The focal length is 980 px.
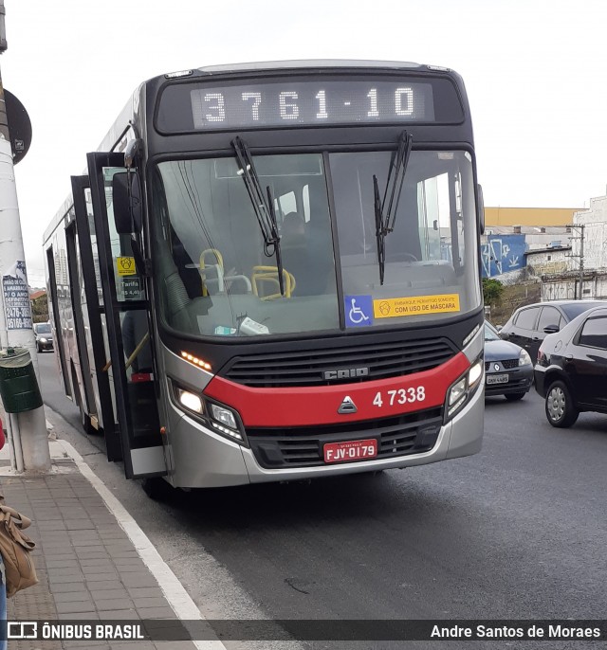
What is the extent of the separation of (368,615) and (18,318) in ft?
19.6

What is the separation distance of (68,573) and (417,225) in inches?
144

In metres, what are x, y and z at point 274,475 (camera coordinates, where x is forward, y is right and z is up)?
(7.14, -0.21, -1.10)

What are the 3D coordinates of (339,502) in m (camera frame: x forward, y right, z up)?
(8.66, 0.31, -1.57)

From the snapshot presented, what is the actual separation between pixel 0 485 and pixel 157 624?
4.68m

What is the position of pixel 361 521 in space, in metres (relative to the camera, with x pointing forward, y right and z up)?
(7.86, 0.47, -1.58)

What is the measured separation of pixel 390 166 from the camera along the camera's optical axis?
760 centimetres

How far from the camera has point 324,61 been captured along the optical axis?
7789 mm

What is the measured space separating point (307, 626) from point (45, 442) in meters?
5.66

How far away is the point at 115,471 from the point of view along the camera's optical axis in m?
11.2

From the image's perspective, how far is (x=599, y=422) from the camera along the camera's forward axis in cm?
1399

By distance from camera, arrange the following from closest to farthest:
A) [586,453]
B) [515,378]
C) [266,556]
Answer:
[266,556] < [586,453] < [515,378]

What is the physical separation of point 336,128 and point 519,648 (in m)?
4.21

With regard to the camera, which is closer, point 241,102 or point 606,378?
point 241,102

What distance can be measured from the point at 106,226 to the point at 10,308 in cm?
270

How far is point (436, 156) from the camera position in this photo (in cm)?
780

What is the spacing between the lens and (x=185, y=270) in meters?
7.32

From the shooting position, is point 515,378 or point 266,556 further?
point 515,378

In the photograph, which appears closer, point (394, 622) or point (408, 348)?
point (394, 622)

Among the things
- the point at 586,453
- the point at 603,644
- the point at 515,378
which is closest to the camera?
the point at 603,644

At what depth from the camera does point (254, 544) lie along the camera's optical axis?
24.0 ft

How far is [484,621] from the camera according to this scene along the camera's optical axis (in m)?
5.24

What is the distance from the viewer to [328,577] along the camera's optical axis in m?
6.25
